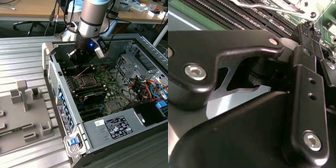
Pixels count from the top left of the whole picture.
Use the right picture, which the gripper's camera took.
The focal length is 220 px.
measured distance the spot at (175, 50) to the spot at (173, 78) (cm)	1.6
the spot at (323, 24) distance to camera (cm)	18.1
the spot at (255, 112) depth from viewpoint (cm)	8.1
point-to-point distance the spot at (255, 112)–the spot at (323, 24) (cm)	13.2
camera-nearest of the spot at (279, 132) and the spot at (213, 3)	spot at (279, 132)
